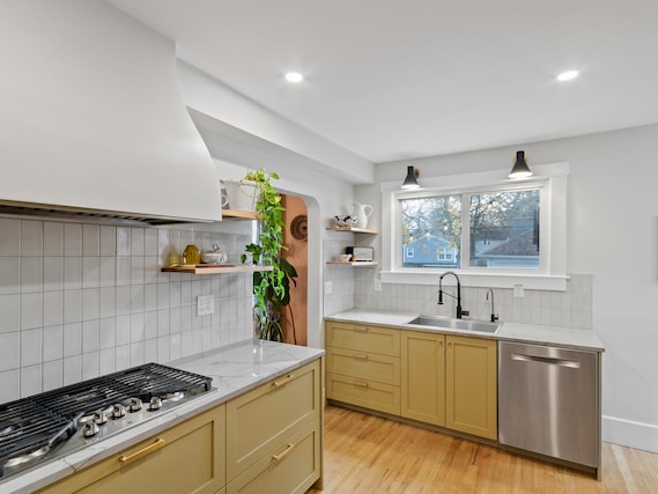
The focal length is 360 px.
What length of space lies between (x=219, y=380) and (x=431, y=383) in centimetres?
183

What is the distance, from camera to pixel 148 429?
1288mm

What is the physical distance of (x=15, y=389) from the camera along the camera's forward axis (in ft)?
4.78

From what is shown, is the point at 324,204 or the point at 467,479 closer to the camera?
the point at 467,479

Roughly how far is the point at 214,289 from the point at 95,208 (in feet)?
3.57

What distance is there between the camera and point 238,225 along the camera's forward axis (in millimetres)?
2486

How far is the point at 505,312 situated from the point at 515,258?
50cm

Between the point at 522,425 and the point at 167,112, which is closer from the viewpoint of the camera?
the point at 167,112

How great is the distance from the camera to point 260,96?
226cm

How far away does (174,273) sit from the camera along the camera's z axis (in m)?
2.06

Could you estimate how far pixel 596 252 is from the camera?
9.09ft

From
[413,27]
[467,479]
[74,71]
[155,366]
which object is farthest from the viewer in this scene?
[467,479]

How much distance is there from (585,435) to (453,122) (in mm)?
2311

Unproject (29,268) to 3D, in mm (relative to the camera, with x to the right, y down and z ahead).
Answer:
(-1208, 89, 1496)

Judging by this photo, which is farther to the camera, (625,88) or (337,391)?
(337,391)

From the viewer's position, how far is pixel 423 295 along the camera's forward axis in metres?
3.52

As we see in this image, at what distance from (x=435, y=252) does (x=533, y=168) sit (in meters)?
1.16

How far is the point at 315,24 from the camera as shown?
1.57 metres

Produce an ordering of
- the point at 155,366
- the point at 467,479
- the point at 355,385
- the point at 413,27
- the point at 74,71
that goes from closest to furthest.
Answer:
the point at 74,71 → the point at 413,27 → the point at 155,366 → the point at 467,479 → the point at 355,385

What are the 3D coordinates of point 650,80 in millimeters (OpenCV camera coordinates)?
(1798, -931, 1948)

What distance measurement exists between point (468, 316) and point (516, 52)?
224 centimetres

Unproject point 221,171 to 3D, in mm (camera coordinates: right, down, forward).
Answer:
(-689, -484, 2340)

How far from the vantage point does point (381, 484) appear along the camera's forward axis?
2287 millimetres
